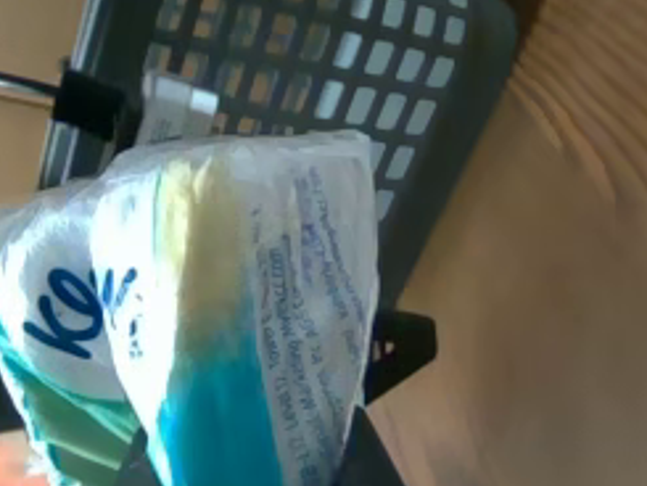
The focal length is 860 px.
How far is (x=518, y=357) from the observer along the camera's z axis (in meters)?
0.523

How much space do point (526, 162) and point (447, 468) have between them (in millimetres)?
203

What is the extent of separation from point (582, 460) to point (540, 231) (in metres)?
0.133

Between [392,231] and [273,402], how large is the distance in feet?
1.837

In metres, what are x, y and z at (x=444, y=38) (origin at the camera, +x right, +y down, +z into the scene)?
(0.077, -0.133, 0.556)

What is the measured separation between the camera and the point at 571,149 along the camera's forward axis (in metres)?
0.509

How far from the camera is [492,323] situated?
0.556 m

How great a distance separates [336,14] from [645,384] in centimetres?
26.8

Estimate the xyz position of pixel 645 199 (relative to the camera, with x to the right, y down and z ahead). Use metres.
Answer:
(0.159, -0.023, 0.448)

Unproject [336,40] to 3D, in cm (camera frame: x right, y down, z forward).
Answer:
(0.7, -12.6, 53.1)

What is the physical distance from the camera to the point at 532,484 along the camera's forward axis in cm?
49.5

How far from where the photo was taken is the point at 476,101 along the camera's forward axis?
0.588 metres

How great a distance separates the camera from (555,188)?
0.517m

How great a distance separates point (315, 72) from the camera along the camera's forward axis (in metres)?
0.538

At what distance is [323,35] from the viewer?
1.726 feet

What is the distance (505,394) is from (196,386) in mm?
474

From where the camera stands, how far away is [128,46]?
48.0 centimetres

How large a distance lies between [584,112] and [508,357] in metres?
0.151
